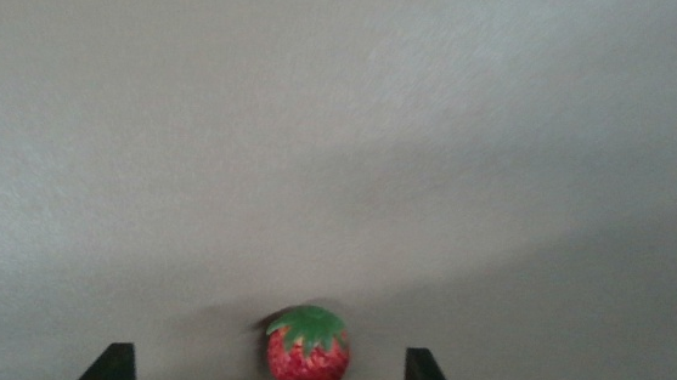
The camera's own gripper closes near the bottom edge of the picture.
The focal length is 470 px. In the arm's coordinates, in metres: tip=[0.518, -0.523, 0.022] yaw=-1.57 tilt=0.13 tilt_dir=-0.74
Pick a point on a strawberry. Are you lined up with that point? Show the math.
Strawberry: at (309, 352)
Spot straight below the gripper: (270, 373)
Offset right in the picture ≈ 0.013 m
Offset up in the picture ≈ 0.009 m
Picture right, in the arm's axes = (cos(yaw), sin(yaw)) = (cos(-1.57), sin(-1.57)) = (0.001, -1.000)
Picture up, in the arm's axes = (-sin(yaw), cos(yaw)) = (1.000, 0.001)
Move = offset right × picture right + offset up × picture up = 0.013 × (0.001, -1.000) + 0.009 × (1.000, 0.001) = (0.009, -0.013) m
Goal = tip + move = (0.518, -0.523) + (0.009, -0.013) = (0.527, -0.536) m
Length of the move = √(0.009² + (-0.013)²) = 0.016 m
Lined up (within 0.02 m)? 0.016 < 0.02, so yes
